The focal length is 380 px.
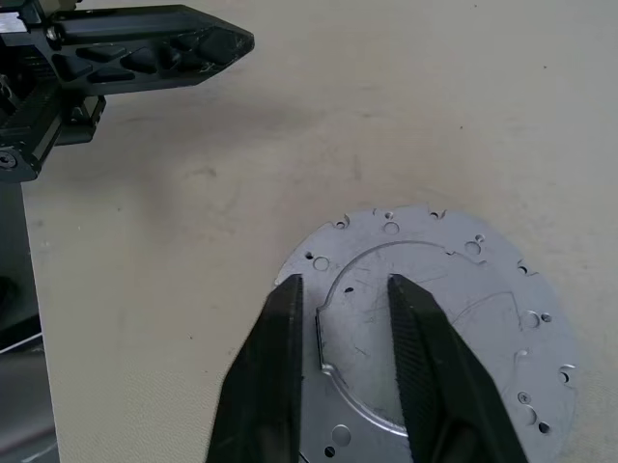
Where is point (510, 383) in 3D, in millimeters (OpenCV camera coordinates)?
(50, 38, 92)

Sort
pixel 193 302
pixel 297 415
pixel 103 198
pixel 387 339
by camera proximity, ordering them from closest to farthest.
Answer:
1. pixel 297 415
2. pixel 387 339
3. pixel 193 302
4. pixel 103 198

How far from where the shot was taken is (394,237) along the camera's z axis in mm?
113

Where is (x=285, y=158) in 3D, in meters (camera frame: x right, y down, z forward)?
(-0.010, -0.034, 0.187)

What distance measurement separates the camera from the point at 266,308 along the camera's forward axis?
0.282 feet

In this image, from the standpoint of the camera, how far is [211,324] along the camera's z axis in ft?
0.48

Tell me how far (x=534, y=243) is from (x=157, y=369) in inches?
6.12

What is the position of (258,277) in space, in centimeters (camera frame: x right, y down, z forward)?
(-1.9, 2.0, 15.6)

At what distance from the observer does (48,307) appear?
0.15 meters

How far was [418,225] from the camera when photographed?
0.376ft

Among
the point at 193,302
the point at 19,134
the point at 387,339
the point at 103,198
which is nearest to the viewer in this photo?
the point at 387,339

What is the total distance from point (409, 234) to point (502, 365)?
0.04m

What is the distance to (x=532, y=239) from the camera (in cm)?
15.6

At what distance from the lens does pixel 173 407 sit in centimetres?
13.2

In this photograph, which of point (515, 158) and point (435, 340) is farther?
point (515, 158)

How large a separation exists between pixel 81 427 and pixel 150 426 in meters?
0.02

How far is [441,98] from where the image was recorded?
0.20 metres

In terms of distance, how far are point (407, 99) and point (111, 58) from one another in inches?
5.54

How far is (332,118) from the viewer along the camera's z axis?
199 millimetres

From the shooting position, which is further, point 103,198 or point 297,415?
point 103,198

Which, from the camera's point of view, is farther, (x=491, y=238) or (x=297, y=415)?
(x=491, y=238)

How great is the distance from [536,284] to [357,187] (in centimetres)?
8.8

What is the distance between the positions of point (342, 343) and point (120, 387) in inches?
3.54
